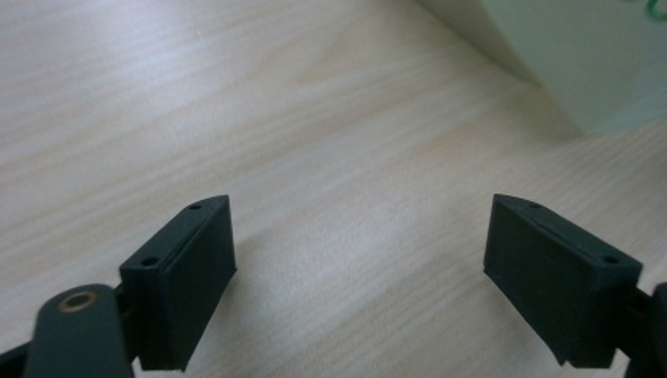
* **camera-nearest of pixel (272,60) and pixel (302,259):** Pixel (302,259)
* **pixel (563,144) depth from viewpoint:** 13.9cm
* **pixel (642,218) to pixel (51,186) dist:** 21.2cm
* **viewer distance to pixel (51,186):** 11.8cm
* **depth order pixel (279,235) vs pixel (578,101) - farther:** Pixel (578,101)
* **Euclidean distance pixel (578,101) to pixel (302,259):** 13.0cm
